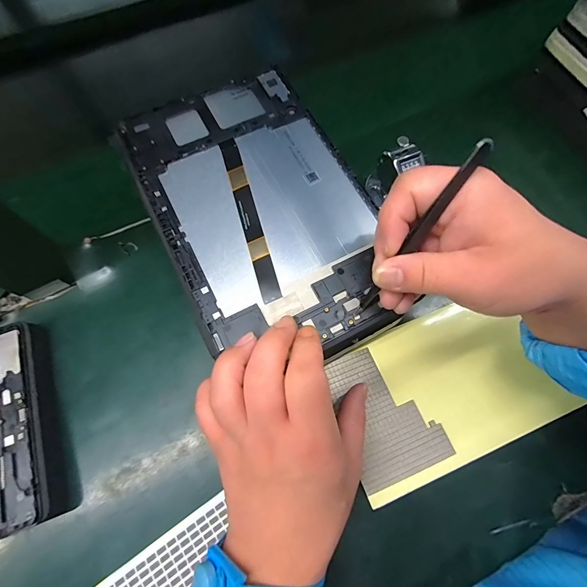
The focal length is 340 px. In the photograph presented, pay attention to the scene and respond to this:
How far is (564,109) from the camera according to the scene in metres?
0.366

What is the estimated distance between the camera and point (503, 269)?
0.562 feet

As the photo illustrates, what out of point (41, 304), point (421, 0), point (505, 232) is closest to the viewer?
point (505, 232)

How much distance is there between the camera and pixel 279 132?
0.277 metres

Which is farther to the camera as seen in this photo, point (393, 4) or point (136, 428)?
point (393, 4)

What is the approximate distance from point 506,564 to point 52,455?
34.6 cm

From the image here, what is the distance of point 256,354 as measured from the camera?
193 millimetres

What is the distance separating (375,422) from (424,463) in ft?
0.158

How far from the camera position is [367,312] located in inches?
8.81

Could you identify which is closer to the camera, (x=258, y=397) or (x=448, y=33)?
(x=258, y=397)

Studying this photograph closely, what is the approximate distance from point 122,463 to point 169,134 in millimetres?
267

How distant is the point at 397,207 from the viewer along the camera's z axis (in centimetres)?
17.8

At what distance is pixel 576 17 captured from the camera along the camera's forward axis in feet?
1.074

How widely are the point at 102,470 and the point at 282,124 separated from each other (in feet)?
1.029

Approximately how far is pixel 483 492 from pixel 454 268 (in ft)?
0.662

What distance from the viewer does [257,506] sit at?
0.186m

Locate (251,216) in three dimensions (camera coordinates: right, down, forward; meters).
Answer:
(-0.031, -0.057, 0.251)

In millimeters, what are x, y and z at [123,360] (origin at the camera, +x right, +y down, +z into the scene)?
(-145, 57, 286)

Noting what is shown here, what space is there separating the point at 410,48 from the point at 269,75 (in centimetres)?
63.8

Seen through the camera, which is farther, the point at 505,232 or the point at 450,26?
the point at 450,26

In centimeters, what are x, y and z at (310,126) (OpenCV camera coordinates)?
(1.5, -13.9, 28.0)

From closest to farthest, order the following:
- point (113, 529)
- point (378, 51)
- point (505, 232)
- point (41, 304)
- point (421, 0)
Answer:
point (505, 232) → point (113, 529) → point (41, 304) → point (421, 0) → point (378, 51)

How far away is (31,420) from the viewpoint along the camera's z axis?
10.00 inches
